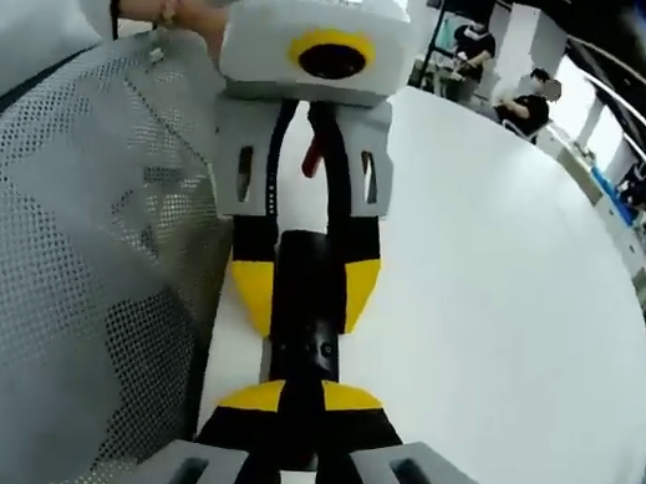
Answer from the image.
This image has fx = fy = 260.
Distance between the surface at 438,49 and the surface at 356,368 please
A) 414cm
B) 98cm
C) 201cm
C
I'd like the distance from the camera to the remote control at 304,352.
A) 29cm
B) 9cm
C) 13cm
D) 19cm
C
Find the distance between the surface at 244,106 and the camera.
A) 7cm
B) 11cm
B
